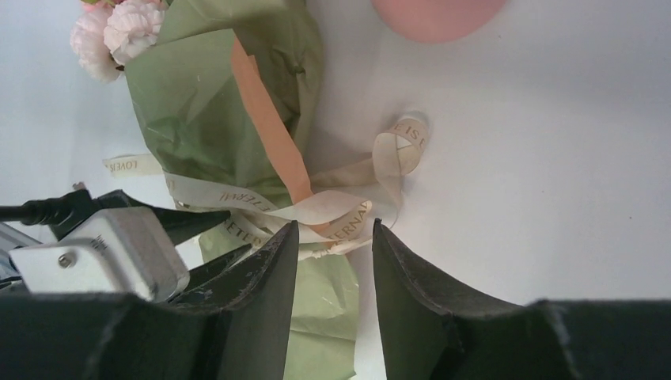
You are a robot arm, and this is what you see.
Question: Are the camera and the point at [248, 33] separated by more than 39 centimetres?
Answer: No.

Question: How far into the scene is the point at [16, 192], counting from the camera? Roughly is fine.
Answer: 52 centimetres.

Question: The point at [655, 77] is how far from the camera? Roughly is fine.
Answer: 25 centimetres.

Question: Where along the depth axis is the point at [372, 124], counting from the camera? Roughly is fine.
Answer: 32 centimetres.

Question: What distance separates the point at [340, 265] from the camera? Roughly is fine.
Answer: 30 centimetres.

